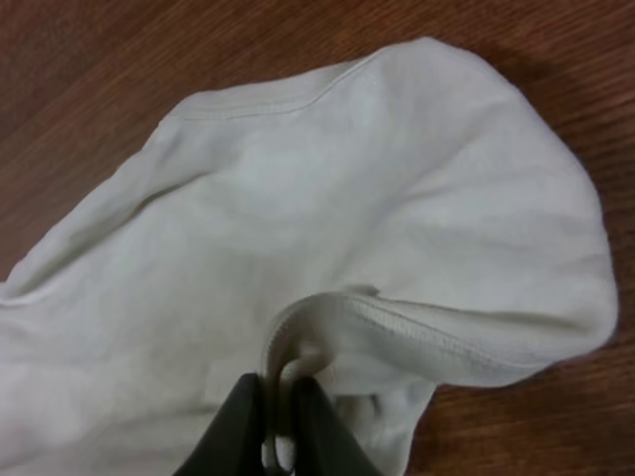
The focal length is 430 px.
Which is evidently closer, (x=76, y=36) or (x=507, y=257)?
(x=507, y=257)

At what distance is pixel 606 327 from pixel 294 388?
0.286 ft

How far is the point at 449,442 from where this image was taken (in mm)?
134

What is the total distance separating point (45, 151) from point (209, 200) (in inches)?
4.29

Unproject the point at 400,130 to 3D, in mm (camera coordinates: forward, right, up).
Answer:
(142, 27, 35)

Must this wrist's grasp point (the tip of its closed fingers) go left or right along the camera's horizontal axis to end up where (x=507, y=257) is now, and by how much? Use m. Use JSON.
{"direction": "right", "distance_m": 0.062}

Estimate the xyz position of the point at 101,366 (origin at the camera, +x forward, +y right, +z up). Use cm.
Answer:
(18.8, -9.8, -5.9)

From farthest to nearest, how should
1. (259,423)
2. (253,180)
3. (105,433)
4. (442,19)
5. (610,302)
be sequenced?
(105,433) → (253,180) → (442,19) → (610,302) → (259,423)

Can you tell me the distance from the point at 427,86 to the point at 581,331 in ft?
0.274

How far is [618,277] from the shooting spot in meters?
0.120

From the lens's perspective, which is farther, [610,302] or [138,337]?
[138,337]

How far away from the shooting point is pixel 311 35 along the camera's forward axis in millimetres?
157

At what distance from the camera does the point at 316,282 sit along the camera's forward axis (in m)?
0.152

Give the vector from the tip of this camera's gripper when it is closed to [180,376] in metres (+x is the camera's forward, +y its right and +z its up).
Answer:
(0.078, -0.049, -0.022)

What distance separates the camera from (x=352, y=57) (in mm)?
150

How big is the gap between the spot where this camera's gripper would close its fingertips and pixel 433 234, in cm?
7.0

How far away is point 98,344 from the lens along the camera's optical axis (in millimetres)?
189

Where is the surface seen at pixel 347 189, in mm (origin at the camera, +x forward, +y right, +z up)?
(149, 10, 17)

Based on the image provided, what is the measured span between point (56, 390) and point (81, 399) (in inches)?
0.71

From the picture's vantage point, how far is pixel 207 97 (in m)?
0.168

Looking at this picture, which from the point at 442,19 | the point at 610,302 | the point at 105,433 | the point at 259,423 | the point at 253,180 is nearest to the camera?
the point at 259,423

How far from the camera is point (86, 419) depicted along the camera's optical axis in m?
0.190

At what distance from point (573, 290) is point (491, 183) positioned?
3.7 centimetres

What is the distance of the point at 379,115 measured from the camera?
145 millimetres

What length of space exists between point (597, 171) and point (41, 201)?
0.769ft

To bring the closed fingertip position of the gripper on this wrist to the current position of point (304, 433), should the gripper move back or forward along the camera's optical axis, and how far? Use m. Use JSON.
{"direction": "back", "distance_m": 0.024}
